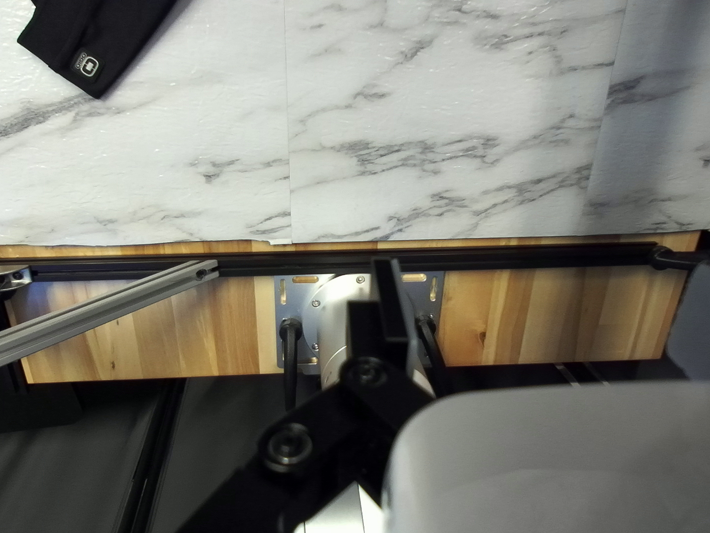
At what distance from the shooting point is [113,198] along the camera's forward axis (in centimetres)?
49.7

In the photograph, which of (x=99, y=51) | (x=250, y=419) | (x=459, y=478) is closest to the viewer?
(x=459, y=478)

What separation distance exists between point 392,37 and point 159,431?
793 millimetres

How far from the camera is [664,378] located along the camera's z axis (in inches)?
26.99

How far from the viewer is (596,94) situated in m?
0.512

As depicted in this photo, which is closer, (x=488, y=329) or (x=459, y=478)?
(x=459, y=478)

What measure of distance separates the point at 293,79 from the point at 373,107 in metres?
0.079

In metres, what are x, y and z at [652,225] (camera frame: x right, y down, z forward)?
(0.318, -0.043, 0.579)

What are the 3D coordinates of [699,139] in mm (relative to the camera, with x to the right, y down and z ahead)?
(344, -127, 544)

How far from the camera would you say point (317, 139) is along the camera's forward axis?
0.497 meters

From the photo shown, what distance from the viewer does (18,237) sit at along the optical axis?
0.501 meters

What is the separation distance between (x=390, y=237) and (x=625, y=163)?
248mm

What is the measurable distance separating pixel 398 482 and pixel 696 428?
4.2cm

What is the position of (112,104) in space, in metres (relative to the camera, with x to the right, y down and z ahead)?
(-0.221, -0.147, 0.461)

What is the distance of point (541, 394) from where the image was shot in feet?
0.266

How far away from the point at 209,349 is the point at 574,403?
55.1 cm

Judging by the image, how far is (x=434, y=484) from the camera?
6.8 centimetres

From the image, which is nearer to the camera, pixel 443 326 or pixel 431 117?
pixel 431 117

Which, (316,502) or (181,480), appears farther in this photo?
(181,480)

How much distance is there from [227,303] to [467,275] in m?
0.267

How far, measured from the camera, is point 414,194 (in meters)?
0.533

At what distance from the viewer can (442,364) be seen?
0.556m

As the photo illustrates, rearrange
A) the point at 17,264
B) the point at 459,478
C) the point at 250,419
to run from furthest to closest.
1. the point at 250,419
2. the point at 17,264
3. the point at 459,478
